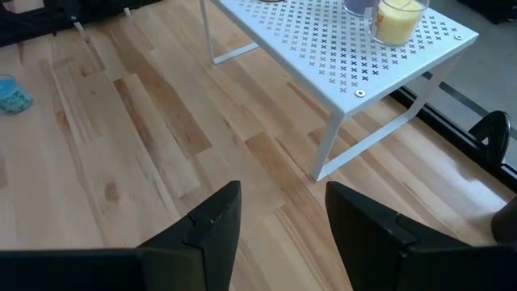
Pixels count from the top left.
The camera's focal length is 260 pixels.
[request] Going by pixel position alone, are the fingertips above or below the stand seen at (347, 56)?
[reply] Below.
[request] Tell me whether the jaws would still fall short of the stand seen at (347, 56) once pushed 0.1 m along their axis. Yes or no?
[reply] Yes.
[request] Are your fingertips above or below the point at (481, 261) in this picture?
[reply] Above.
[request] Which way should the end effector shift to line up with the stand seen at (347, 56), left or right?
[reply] right
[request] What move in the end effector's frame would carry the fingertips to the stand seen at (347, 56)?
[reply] 0.084 m right, 0.048 m up, 0.211 m forward.
